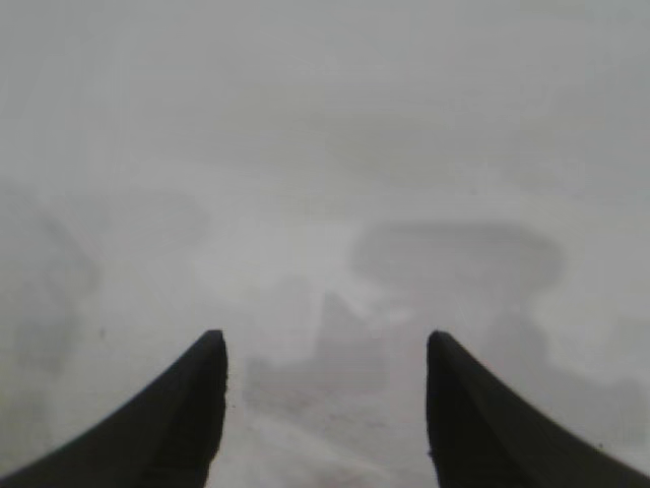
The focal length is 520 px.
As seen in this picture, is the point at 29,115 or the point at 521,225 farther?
the point at 29,115

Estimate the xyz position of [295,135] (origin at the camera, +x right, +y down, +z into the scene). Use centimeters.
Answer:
(-1.6, -4.7, 25.3)

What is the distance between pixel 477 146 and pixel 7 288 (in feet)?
0.820

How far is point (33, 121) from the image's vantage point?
0.294 meters

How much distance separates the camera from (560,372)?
0.678 ft

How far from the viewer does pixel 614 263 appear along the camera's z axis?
0.684ft

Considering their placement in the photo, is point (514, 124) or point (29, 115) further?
point (29, 115)

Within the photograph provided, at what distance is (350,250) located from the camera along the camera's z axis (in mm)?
236

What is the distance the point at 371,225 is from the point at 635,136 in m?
0.114

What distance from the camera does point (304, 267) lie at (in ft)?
0.788

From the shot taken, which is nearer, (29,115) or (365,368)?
(365,368)

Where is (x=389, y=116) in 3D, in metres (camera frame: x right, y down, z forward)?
(0.028, -0.054, 0.242)

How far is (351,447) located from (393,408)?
2.5 cm

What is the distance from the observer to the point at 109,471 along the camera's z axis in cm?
6.8

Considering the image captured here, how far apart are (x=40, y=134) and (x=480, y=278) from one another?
0.807 ft

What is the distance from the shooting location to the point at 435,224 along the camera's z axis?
0.750 feet

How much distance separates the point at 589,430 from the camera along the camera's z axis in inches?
7.91

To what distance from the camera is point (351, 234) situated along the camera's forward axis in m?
0.237

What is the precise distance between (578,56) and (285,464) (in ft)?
0.712

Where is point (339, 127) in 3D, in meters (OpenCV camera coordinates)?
(0.005, -0.050, 0.248)

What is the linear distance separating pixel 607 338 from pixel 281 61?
19.2 cm
